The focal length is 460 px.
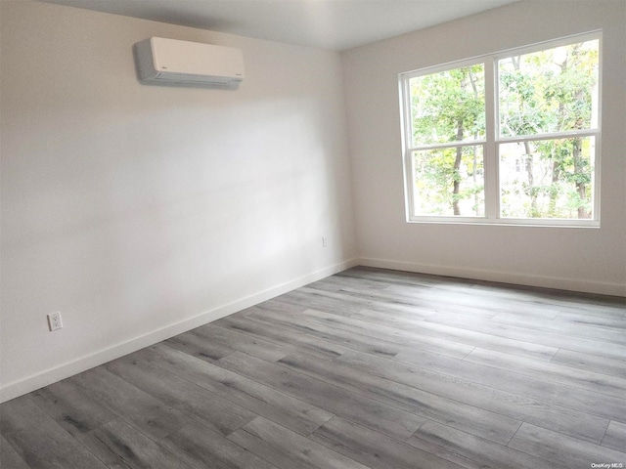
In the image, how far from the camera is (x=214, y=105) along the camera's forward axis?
3793 millimetres

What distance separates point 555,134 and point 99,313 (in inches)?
149

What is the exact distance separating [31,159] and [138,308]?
4.05 feet

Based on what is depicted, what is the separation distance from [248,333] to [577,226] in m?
2.82

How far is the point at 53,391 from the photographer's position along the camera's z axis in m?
2.82

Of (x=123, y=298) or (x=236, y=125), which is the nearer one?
(x=123, y=298)

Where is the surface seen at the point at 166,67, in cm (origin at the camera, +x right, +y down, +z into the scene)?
(-102, -116, 319)

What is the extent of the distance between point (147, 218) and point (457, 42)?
309 centimetres

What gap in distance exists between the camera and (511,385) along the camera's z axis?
2.43 meters

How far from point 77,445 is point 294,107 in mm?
3345

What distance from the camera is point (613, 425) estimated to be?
6.66 feet

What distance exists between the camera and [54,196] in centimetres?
291

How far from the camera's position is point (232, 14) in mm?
3383

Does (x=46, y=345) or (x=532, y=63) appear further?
(x=532, y=63)

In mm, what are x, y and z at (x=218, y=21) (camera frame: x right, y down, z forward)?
(-725, -1641, 3520)

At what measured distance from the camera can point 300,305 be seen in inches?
160

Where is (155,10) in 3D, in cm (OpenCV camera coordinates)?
(-110, -156, 319)

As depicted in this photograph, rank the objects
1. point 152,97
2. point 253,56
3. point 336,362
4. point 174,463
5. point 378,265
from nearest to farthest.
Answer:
point 174,463 → point 336,362 → point 152,97 → point 253,56 → point 378,265

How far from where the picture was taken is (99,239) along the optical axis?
10.3 feet

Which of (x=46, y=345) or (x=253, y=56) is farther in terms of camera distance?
(x=253, y=56)

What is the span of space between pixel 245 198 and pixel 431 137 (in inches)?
77.6

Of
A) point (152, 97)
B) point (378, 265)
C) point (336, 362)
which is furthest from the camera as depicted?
point (378, 265)

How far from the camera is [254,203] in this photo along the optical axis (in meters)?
4.16
